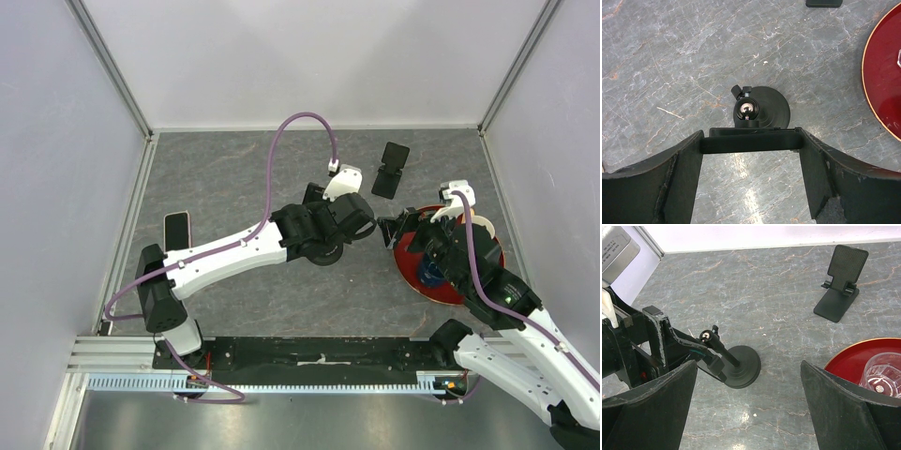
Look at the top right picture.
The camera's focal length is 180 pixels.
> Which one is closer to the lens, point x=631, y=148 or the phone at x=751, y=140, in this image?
The phone at x=751, y=140
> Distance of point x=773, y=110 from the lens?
0.347 metres
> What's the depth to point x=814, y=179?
0.109 metres
